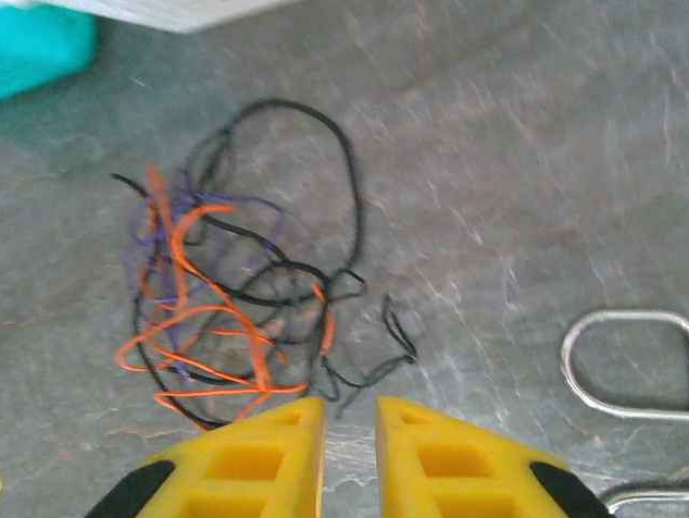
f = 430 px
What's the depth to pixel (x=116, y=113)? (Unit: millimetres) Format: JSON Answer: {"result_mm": 274}
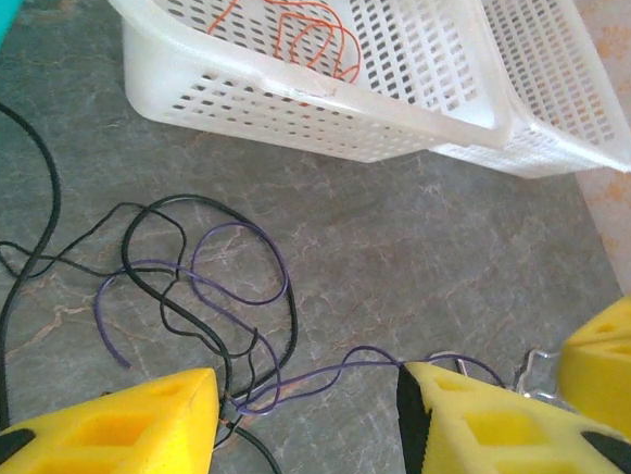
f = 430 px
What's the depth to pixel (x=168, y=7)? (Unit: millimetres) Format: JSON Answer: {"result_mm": 275}
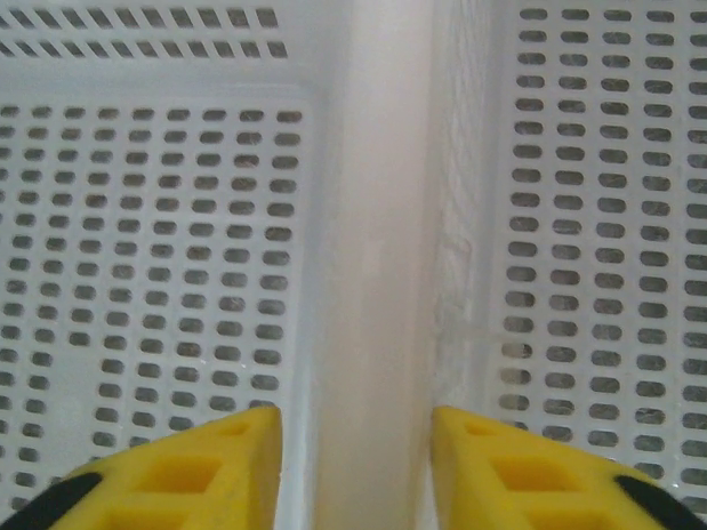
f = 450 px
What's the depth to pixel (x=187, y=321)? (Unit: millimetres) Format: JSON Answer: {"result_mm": 177}
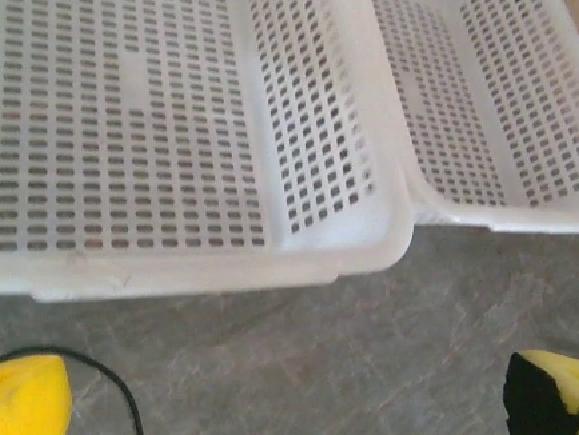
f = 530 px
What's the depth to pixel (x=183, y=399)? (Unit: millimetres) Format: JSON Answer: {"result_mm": 315}
